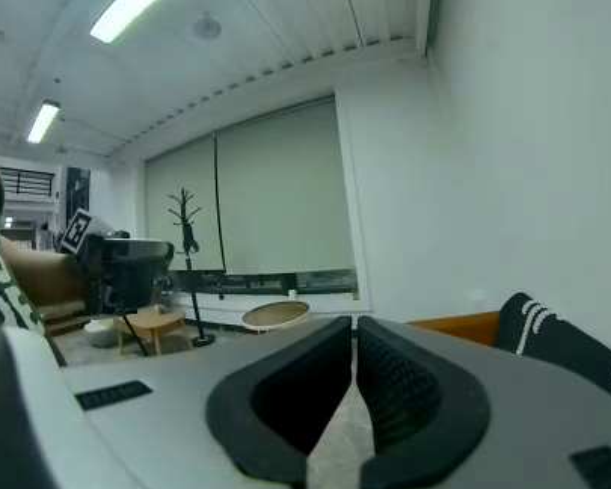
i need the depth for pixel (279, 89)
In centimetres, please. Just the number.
209
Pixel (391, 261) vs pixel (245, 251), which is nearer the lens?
pixel (391, 261)
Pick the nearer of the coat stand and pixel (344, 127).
pixel (344, 127)
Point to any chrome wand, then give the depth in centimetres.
Chrome wand not visible
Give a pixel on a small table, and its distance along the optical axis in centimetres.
(159, 323), 187 cm
